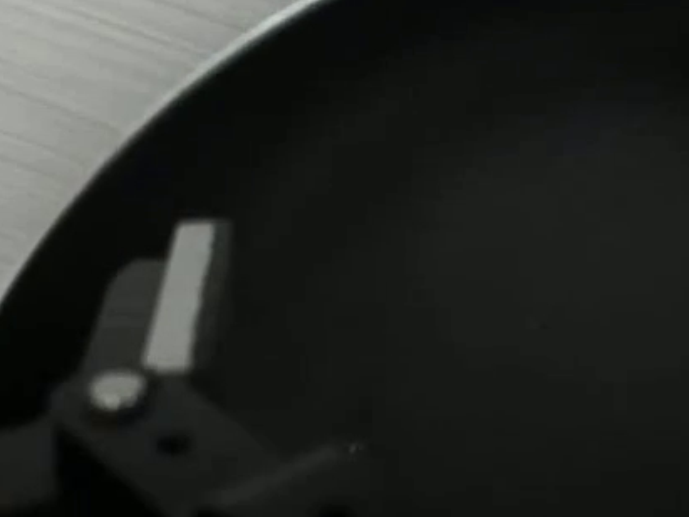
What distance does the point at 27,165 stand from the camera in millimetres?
288

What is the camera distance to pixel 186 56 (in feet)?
0.916

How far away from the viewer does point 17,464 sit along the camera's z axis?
4.54 inches

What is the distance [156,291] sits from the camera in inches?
5.49

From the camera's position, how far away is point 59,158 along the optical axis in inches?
11.31

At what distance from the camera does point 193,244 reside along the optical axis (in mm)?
147

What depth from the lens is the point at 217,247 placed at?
147mm

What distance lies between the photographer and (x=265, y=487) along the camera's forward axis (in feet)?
0.323
